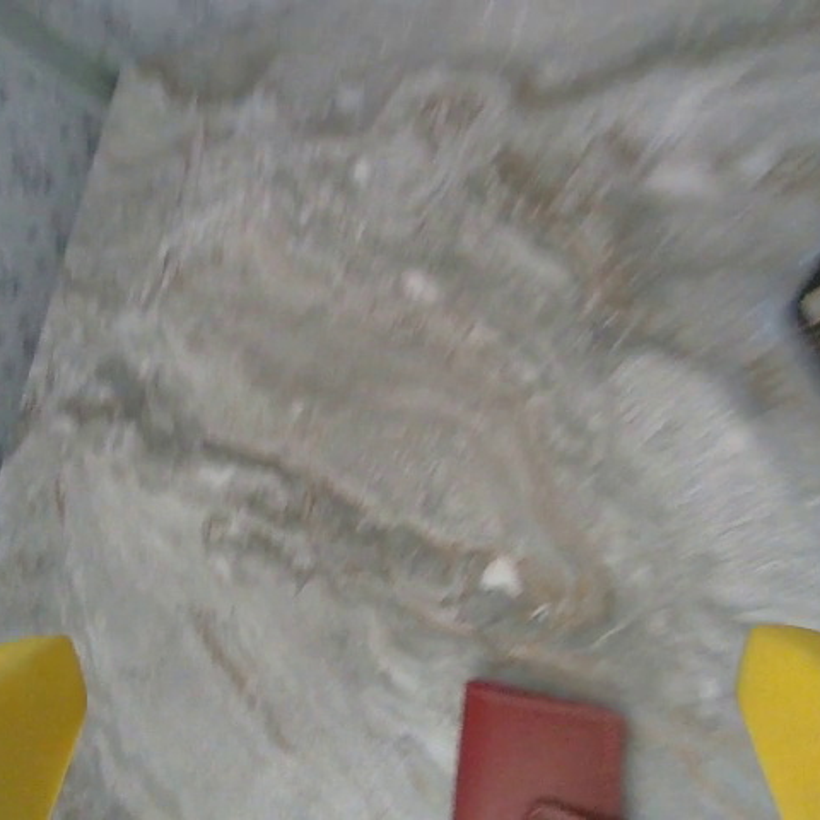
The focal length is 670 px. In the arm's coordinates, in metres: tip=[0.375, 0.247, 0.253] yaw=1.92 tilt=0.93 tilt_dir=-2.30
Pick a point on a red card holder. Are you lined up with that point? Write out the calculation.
Red card holder: at (540, 759)
Going straight down, the gripper lands at: (711, 648)
Offset right in the image ~ -0.077 m
Offset up in the image ~ -0.045 m
Image right, in the arm's axes = (cos(yaw), sin(yaw)) = (cos(1.92), sin(1.92)) = (-0.342, 0.940)
Image up, in the arm's axes = (-sin(yaw), cos(yaw)) = (-0.940, -0.342)
Move = offset right * image right + offset up * image up = -0.077 * (-0.342, 0.940) + (-0.045) * (-0.940, -0.342) = (0.069, -0.057) m
Goal = tip + move = (0.375, 0.247) + (0.069, -0.057) = (0.444, 0.190) m
Distance to move = sqrt(0.069**2 + (-0.057)**2) = 0.089 m
Lined up (within 0.02 m)? 0.089 >= 0.02, so no
